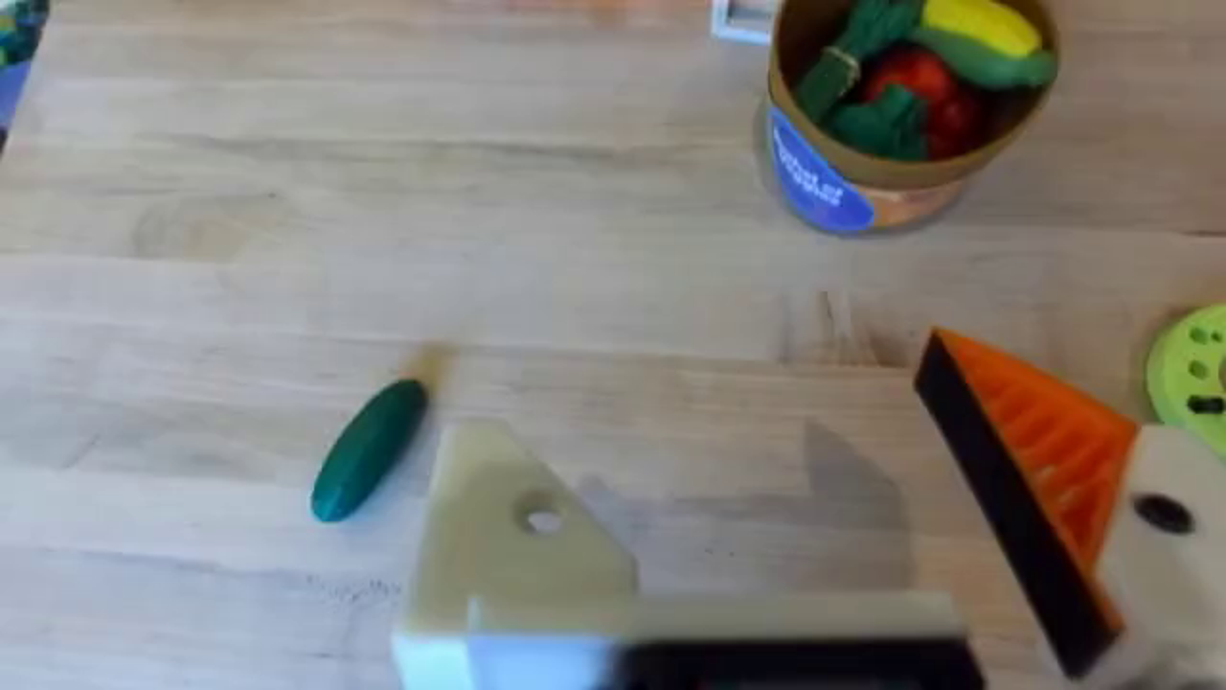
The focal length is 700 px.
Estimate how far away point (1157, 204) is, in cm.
44.6
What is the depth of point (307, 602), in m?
0.399
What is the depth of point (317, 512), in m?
0.397
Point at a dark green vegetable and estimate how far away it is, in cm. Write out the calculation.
Pixel: (372, 441)
Endpoints: (316, 517), (417, 382)
Apparent size = sqrt((417 - 316)**2 + (517 - 382)**2) = 169 px
Real size ~ 9.4 cm
Depth = focal length * real size / apparent size = 700 * 9.4 / 169 = 38.9 cm
